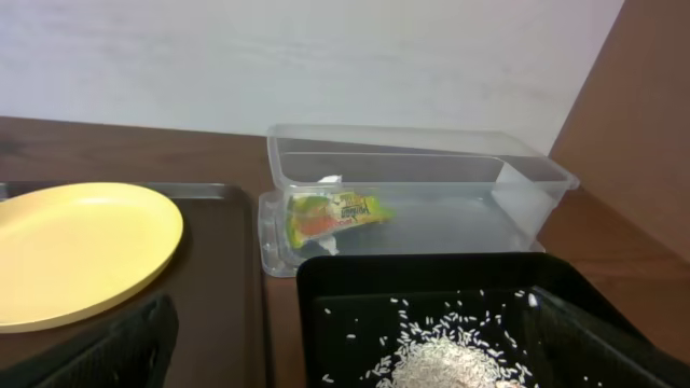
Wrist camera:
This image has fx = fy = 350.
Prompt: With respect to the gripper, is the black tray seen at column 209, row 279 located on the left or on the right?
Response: That's left.

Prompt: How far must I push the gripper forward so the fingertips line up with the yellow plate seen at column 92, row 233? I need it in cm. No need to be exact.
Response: 22 cm or so.

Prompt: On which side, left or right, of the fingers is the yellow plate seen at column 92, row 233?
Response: Left, I think.

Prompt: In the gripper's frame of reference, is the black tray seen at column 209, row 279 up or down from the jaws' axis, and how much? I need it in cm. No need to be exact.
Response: Go 13 cm down.

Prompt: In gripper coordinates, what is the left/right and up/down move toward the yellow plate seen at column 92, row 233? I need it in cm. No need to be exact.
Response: Shift 24 cm left and 10 cm down.

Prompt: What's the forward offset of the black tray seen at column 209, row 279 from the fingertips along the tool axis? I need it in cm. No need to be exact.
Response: 18 cm.

